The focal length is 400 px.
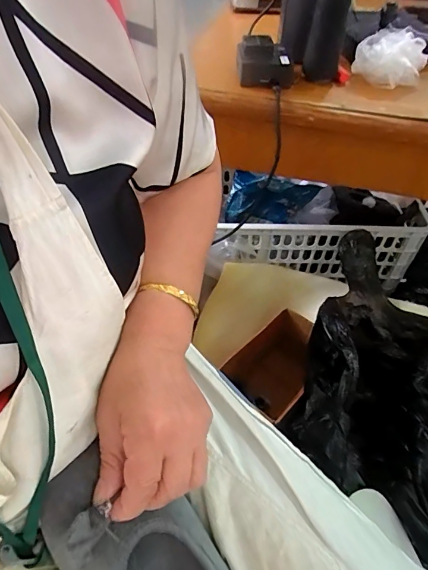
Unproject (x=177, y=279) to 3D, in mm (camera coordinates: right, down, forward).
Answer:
(-32, -5, 348)

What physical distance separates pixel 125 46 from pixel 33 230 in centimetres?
10.2

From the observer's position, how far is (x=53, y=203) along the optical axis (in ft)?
0.634

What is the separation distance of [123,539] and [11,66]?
0.968ft

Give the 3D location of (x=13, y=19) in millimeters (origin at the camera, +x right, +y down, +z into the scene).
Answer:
(-83, -110, 168)

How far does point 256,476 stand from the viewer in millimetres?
337

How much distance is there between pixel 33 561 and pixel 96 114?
0.318 meters

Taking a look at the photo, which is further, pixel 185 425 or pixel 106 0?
pixel 185 425

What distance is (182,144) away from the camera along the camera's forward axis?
1.080 ft

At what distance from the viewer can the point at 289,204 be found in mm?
909

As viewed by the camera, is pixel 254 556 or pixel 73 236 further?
pixel 254 556

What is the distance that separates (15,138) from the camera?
0.173m

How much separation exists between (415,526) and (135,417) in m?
0.435

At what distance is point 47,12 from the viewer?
18.2cm

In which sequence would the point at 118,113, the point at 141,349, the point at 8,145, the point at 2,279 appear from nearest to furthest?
the point at 8,145 < the point at 2,279 < the point at 118,113 < the point at 141,349

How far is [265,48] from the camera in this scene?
0.547 metres

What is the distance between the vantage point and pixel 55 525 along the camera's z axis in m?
0.288

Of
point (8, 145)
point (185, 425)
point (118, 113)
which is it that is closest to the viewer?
point (8, 145)

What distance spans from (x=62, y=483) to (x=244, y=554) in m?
0.150

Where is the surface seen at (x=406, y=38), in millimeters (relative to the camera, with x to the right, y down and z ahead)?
(264, -339, 553)

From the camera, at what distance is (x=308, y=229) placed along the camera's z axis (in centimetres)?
85.5

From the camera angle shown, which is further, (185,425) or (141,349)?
(141,349)

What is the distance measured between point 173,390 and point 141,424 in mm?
35
